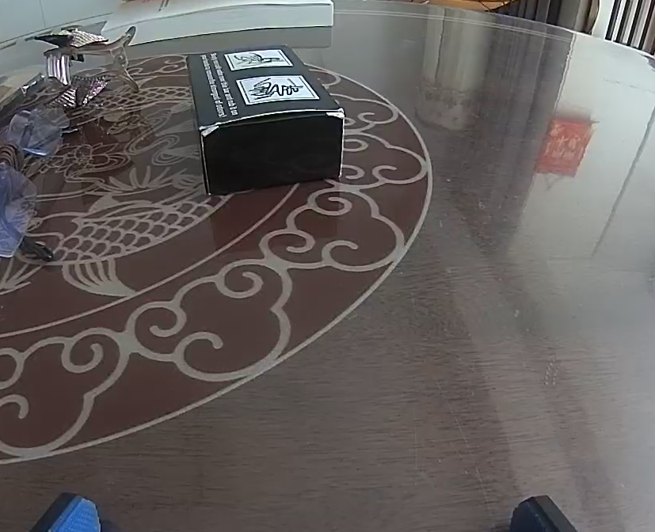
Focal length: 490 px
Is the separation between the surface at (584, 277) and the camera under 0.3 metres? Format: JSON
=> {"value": true}
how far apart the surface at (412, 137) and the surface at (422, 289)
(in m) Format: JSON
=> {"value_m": 0.111}
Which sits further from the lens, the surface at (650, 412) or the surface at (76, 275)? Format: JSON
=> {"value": "surface at (76, 275)"}
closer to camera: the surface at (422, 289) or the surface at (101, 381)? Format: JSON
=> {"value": "surface at (101, 381)"}
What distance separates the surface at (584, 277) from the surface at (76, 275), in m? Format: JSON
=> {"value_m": 0.194}
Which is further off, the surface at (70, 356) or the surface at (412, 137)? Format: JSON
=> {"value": "surface at (412, 137)"}
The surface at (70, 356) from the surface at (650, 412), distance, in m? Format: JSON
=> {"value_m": 0.189}
